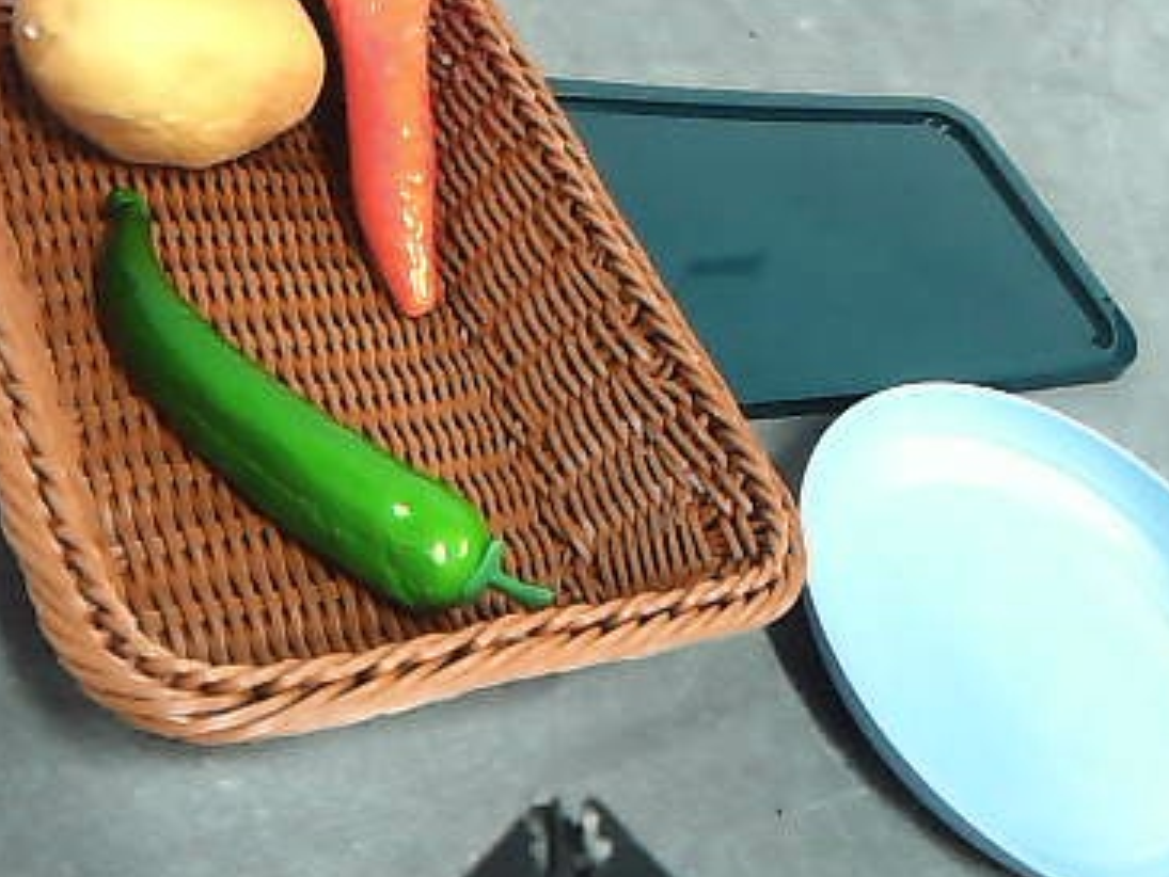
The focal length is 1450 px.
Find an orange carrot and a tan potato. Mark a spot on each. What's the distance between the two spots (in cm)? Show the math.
Orange carrot: pixel (385, 72), depth ≈ 43.3 cm
Tan potato: pixel (171, 46), depth ≈ 39.3 cm
Difference across the image ≈ 5.3 cm
Depth difference = 43.3 − 39.3 = 4.0 cm
Distance = √(difference across the image² + depth difference²) = √(5.3² + 4.0²) = 6.6 cm
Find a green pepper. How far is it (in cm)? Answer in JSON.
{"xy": [283, 443], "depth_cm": 35.7}
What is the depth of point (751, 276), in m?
0.539
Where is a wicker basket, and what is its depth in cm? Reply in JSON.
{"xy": [27, 481], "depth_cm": 30.8}
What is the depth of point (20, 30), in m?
0.393
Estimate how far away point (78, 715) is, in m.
0.338
